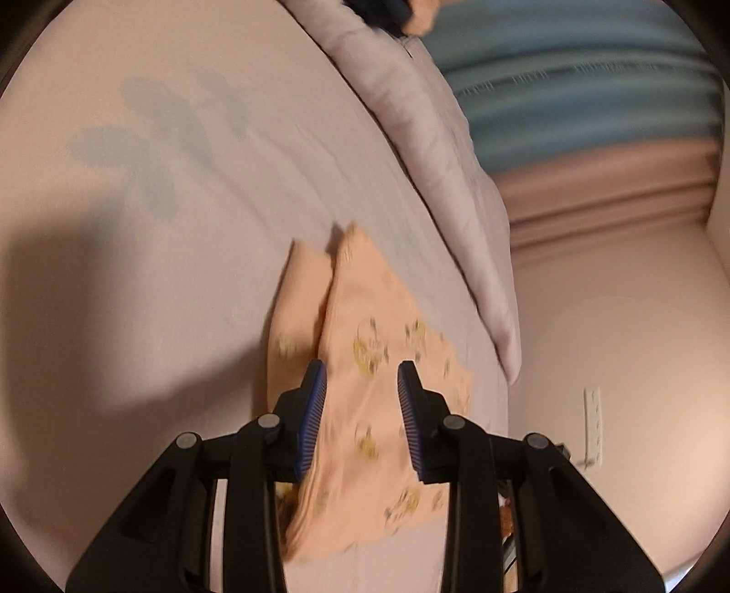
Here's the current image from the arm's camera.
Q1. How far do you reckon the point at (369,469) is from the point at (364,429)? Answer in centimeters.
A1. 3.4 centimeters

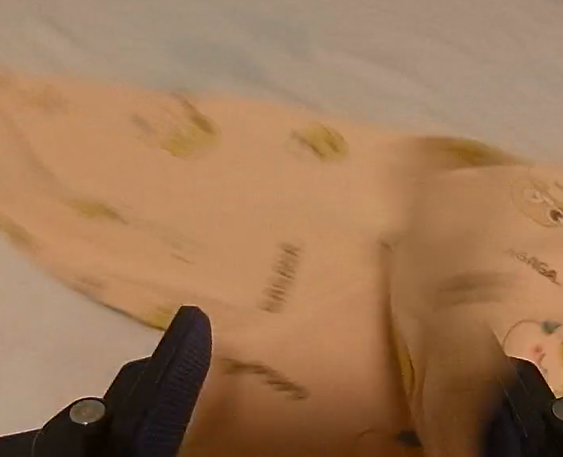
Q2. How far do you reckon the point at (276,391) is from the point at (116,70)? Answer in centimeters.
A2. 22.9 centimeters

